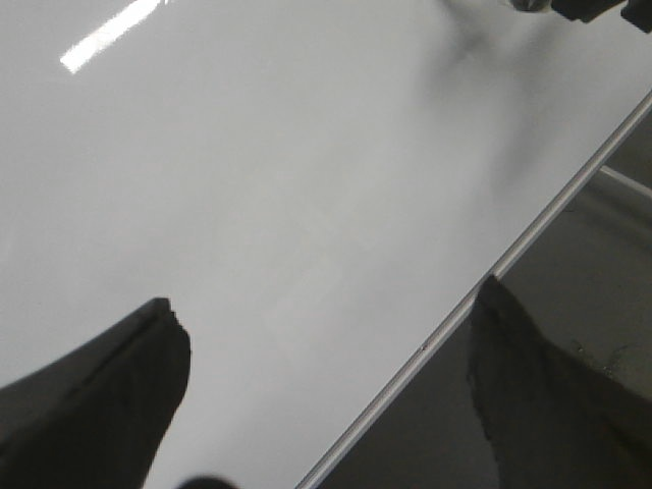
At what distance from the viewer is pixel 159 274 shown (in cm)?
33.4

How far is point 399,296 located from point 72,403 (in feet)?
1.19

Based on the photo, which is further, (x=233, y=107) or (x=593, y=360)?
(x=593, y=360)

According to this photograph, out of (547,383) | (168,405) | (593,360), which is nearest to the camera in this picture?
(547,383)

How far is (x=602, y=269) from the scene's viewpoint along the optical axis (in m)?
1.02

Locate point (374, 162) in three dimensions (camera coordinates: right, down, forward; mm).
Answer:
(36, -46, 379)

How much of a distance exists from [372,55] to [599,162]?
0.891ft

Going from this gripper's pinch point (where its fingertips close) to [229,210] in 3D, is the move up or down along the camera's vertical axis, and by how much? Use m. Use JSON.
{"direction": "up", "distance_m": 0.042}

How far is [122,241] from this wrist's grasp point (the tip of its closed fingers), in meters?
0.24

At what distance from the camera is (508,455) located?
0.314ft

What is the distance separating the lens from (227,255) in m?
0.35

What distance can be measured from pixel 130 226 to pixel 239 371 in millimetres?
133

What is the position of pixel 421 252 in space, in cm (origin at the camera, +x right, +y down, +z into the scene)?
(7.8, 2.3, 41.7)

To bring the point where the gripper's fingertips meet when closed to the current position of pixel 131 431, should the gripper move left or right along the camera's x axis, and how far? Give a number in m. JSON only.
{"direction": "left", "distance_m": 0.034}

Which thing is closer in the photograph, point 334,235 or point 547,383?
point 547,383

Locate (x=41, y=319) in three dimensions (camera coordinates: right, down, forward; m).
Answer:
(-0.175, 0.059, 0.311)

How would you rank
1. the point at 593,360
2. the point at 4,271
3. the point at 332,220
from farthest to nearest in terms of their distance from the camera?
the point at 593,360, the point at 332,220, the point at 4,271

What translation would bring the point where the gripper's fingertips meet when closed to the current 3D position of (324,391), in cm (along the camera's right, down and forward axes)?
(-0.2, 10.2, 28.8)

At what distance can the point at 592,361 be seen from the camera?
94.2 centimetres

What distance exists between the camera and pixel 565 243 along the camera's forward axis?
1062 mm

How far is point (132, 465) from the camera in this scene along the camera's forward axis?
0.09 metres

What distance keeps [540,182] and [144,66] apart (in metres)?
0.35

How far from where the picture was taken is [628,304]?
98.2 centimetres

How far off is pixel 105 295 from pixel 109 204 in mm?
60

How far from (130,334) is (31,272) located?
25.3 centimetres

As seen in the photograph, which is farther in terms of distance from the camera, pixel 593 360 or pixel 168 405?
pixel 593 360

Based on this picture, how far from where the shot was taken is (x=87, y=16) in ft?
0.93
